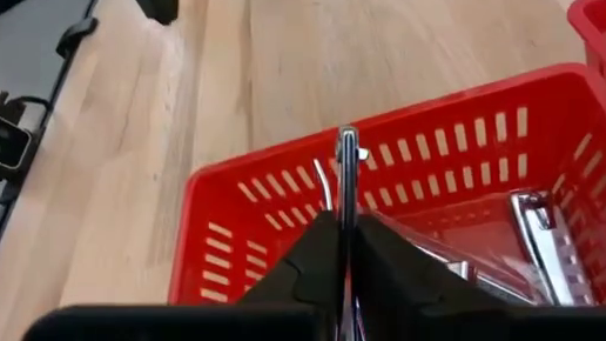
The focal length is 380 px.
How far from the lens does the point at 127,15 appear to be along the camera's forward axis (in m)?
0.427

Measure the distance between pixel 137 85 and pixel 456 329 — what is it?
0.349 m

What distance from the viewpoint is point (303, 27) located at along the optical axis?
0.279m

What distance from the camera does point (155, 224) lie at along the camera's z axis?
0.239 m

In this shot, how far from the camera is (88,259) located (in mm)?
249

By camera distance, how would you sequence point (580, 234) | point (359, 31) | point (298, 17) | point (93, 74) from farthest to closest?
point (93, 74) → point (298, 17) → point (359, 31) → point (580, 234)

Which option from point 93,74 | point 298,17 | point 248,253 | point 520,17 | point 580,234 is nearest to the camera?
point 580,234

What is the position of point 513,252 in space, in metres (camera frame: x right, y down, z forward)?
(0.081, 0.031, 0.146)

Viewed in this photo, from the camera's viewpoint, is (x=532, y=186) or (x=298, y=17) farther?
(x=298, y=17)

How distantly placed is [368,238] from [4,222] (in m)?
0.354

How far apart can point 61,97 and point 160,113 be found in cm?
16.7

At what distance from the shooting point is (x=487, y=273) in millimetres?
144

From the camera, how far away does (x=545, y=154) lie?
13.7cm

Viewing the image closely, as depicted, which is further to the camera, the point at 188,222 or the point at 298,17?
the point at 298,17

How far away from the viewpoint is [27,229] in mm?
294

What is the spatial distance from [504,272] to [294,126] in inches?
5.42

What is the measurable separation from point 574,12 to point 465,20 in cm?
9.8

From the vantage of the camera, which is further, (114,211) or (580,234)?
(114,211)

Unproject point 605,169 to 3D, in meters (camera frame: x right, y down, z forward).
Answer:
(0.088, 0.000, 0.109)

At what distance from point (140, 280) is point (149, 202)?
53 millimetres

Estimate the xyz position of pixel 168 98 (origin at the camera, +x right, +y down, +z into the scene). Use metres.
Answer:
(-0.109, -0.059, 0.307)

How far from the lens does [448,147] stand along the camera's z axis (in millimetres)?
141

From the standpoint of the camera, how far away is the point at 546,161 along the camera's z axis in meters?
0.139
